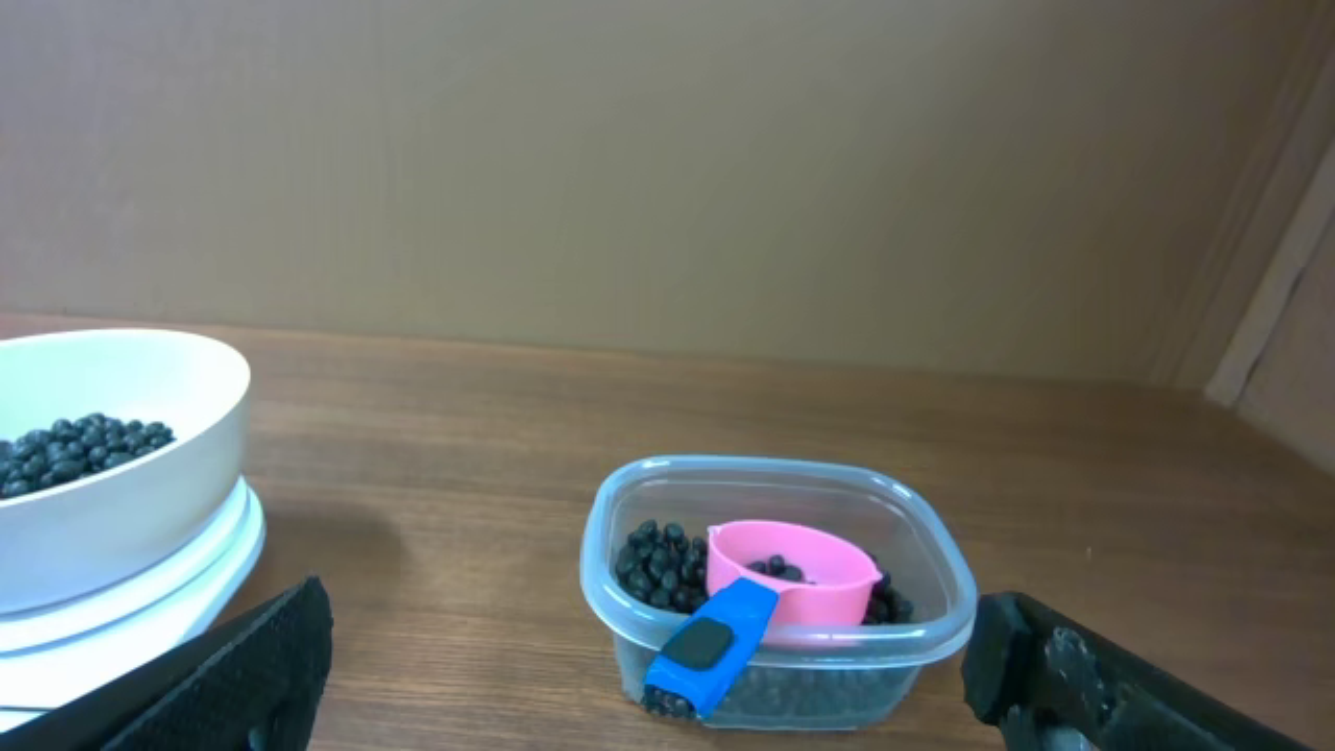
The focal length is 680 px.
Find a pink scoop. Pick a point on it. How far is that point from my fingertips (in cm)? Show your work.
Where the fingertips would meet: at (659, 623), depth ≈ 9.5 cm
Pink scoop: at (822, 603), depth ≈ 26.3 cm
Forward = object depth - fingertip depth = 26.3 - 9.5 = 16.8 cm
Right of the fingertips ≈ 6.4 cm
Down from the fingertips ≈ 5.5 cm
Total distance = √(forward² + right² + down²) = √(16.8² + 6.4² + 5.5²) = 18.8 cm
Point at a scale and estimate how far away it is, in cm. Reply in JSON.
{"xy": [76, 643], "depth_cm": 27.2}
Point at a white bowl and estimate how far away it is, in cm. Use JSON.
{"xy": [90, 530], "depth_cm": 25.5}
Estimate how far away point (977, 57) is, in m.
0.53
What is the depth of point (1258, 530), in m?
0.45
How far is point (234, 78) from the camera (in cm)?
53.8
